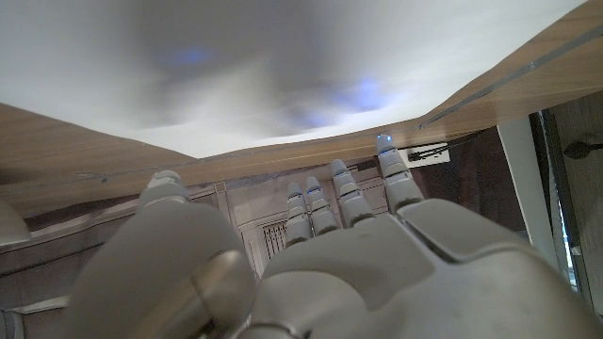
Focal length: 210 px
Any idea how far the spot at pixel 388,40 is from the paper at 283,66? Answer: 53 millimetres
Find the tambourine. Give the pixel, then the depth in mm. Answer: Can't see any tambourine
